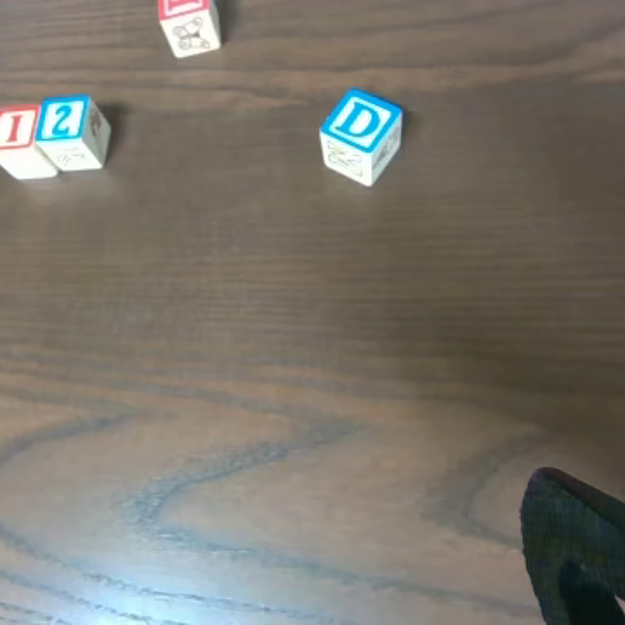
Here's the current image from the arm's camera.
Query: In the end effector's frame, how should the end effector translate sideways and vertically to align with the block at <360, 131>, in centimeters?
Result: To center the block at <360, 131> on the tool axis, the gripper moves 5.6 centimeters to the right and 3.7 centimeters up.
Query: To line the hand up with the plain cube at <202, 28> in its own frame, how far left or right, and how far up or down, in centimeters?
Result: Go 2.5 centimeters to the left and 8.5 centimeters up.
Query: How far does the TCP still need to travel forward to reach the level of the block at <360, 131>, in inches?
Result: Approximately 8.3 inches.
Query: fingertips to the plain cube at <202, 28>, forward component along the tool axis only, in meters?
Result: 0.298 meters more.
